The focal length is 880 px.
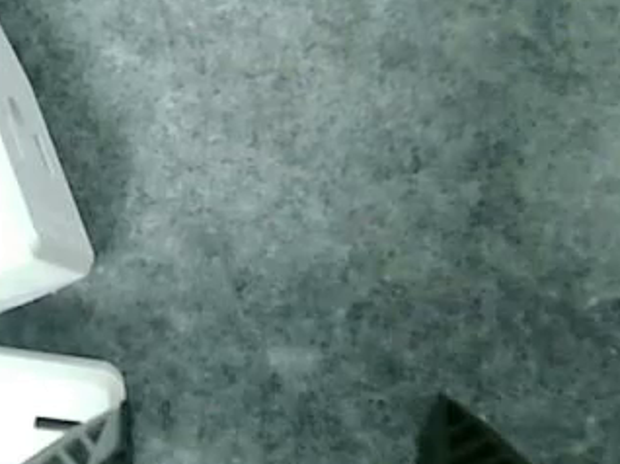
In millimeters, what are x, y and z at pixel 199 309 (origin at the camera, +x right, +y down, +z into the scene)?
(-19, 13, 148)

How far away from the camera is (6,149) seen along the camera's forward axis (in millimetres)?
118

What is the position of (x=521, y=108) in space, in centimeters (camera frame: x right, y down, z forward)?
(3.5, -2.1, 15.5)

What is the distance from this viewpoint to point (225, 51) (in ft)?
0.498

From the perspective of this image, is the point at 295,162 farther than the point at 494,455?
Yes

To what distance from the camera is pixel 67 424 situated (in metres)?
0.126

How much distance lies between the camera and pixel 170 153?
14.9 centimetres

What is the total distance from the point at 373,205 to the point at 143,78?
1.77 inches

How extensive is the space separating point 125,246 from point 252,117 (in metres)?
0.031

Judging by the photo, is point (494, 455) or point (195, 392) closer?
point (494, 455)

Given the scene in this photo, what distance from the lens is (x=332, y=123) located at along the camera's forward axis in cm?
15.2

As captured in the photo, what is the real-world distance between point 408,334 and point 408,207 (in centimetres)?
2.1

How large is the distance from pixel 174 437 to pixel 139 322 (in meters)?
0.020

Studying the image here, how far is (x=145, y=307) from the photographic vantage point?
0.482 feet

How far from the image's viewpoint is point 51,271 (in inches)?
4.88

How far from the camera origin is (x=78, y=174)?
0.148 metres

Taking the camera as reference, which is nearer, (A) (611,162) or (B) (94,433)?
(B) (94,433)

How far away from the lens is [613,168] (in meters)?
0.156

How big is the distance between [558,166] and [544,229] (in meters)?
0.011

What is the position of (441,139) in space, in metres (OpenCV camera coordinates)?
(0.022, -0.016, 0.154)

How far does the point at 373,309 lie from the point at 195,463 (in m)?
0.040
